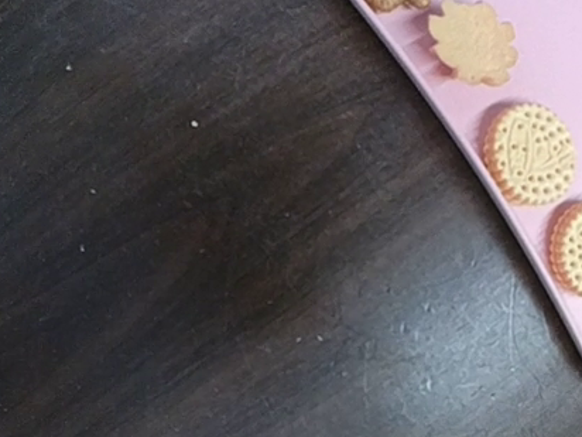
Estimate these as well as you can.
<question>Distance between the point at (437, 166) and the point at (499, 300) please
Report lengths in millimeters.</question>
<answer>70 millimeters.</answer>
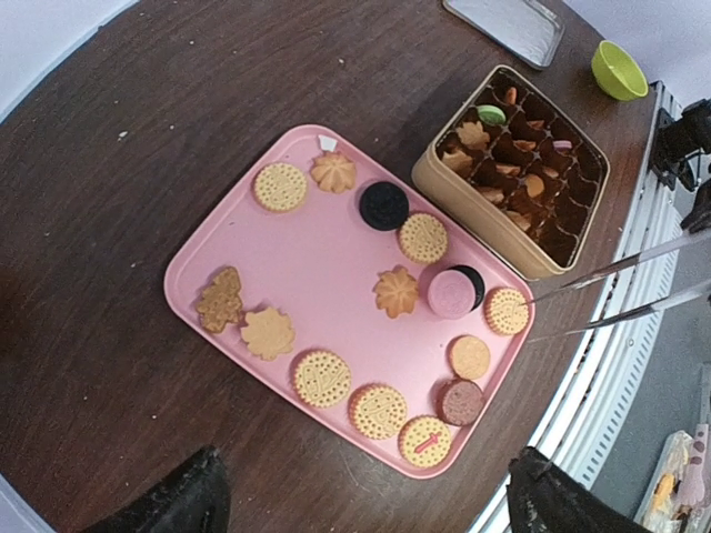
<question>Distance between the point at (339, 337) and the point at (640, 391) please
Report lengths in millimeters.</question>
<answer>402 millimeters.</answer>
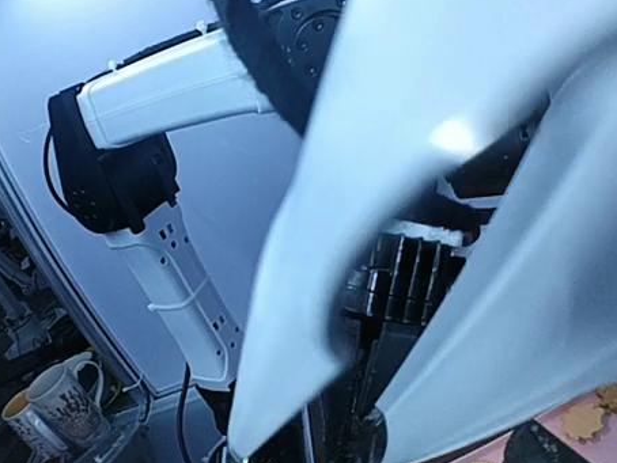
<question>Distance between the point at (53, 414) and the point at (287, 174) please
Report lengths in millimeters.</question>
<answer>546 millimeters.</answer>
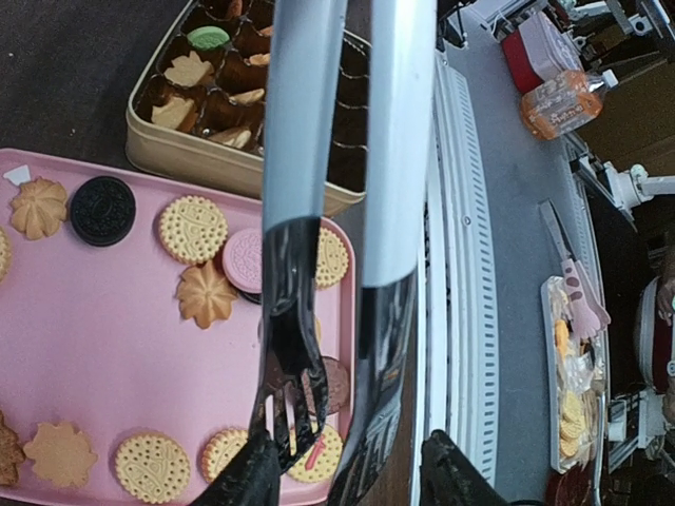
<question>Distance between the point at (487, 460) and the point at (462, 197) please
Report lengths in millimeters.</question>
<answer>307 millimeters.</answer>
